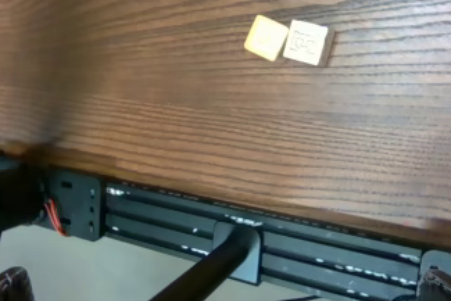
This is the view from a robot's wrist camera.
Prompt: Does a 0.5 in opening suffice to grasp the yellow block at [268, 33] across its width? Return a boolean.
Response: False

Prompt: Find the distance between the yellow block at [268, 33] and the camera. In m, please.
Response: 0.367 m.

